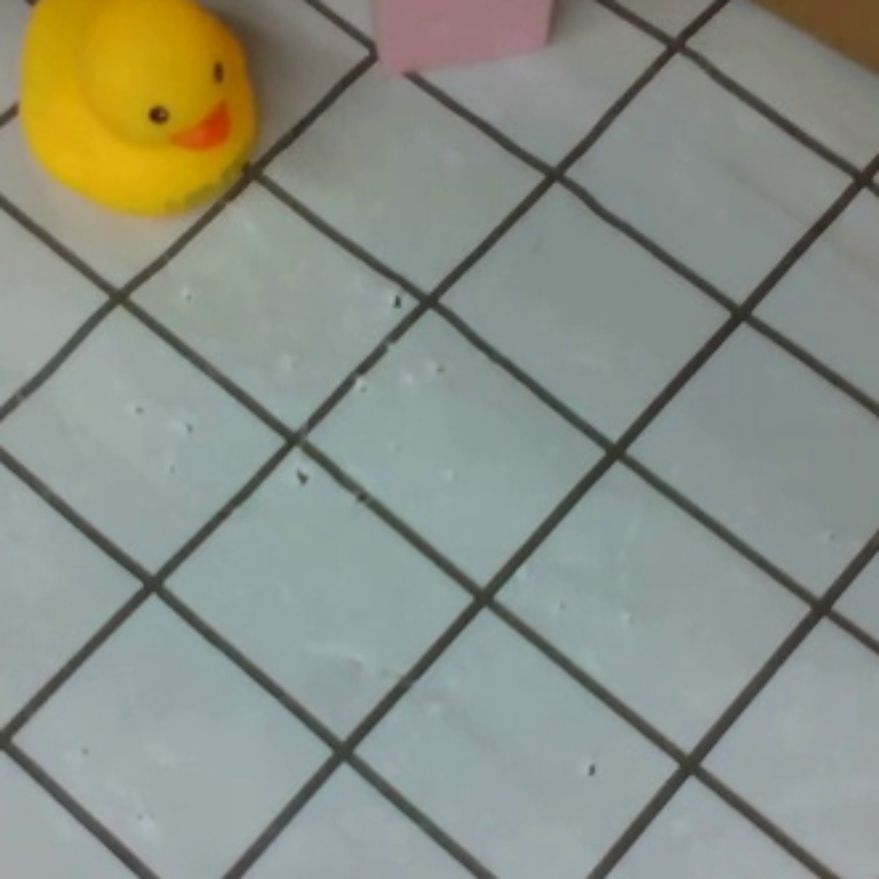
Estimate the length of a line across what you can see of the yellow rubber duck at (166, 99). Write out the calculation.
True size: about 4.6 cm
Endpoints: (23, 89), (253, 106)
Size in pixels = sqrt((253 - 23)^2 + (106 - 89)^2) = 231 px
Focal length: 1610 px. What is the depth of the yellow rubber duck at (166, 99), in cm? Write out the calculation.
Distance from the camera = focal length * true size / size in pixels = 1610 * 4.6 / 231 = 32.1 cm
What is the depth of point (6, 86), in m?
0.342
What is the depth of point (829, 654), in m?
0.296
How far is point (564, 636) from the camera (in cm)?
29.8
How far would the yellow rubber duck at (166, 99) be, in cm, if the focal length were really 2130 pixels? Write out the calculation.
Distance from the camera = focal length * true size / size in pixels = 2130 * 4.6 / 231 = 42.4 cm
